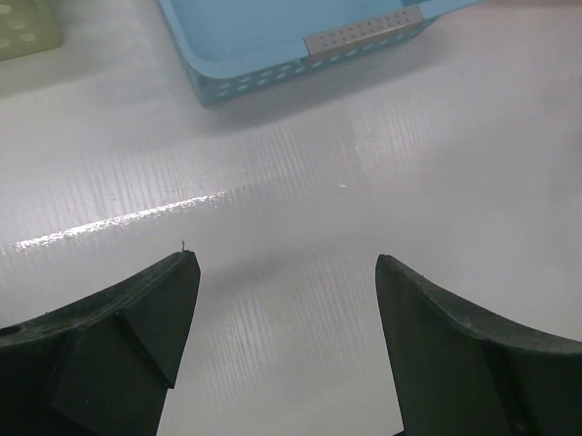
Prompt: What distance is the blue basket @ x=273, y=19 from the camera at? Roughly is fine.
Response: The depth is 0.30 m.

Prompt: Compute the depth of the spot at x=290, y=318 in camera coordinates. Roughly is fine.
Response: About 0.28 m from the camera.

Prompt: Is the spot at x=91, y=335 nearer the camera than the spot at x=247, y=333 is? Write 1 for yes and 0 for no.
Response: 1

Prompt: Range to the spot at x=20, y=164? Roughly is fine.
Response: About 0.25 m.

